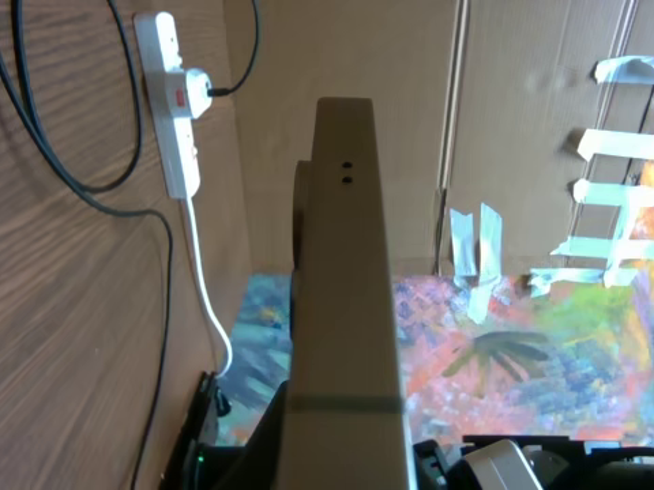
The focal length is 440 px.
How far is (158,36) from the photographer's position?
45.8 centimetres

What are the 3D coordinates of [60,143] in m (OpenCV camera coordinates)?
(-0.202, -0.077, 0.338)

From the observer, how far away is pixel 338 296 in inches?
3.21

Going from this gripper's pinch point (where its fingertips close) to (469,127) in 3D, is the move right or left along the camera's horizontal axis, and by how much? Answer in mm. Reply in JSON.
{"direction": "right", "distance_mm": 299}

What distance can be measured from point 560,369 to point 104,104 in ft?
4.297

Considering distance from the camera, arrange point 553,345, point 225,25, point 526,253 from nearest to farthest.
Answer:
1. point 225,25
2. point 526,253
3. point 553,345

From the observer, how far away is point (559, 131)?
92.9 centimetres

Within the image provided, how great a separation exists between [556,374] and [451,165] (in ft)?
2.423

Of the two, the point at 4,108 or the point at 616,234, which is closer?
the point at 4,108

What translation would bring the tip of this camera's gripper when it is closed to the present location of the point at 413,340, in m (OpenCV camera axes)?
(0.235, 0.228, 1.105)

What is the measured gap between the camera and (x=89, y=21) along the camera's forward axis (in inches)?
14.79

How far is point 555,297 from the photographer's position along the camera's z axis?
1132 mm

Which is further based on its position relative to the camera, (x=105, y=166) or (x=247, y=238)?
(x=247, y=238)

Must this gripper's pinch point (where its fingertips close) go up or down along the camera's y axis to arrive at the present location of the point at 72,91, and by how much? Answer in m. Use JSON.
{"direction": "up", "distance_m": 0.155}

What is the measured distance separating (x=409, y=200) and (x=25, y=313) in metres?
0.817

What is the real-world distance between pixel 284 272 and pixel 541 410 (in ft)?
2.971

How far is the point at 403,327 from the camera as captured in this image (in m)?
1.177

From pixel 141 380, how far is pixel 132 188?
201mm

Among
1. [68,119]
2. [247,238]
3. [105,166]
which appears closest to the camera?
[68,119]

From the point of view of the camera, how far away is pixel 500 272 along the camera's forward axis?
1096 millimetres

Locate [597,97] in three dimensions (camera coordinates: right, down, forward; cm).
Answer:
(55.9, -30.5, 89.5)

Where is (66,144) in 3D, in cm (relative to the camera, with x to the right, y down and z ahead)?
(-20.1, -7.7, 34.3)

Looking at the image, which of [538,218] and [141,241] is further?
[538,218]

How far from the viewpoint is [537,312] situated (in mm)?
1156

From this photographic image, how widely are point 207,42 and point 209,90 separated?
0.260 m

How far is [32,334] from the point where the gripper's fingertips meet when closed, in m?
0.293

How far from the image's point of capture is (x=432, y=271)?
1.092 metres
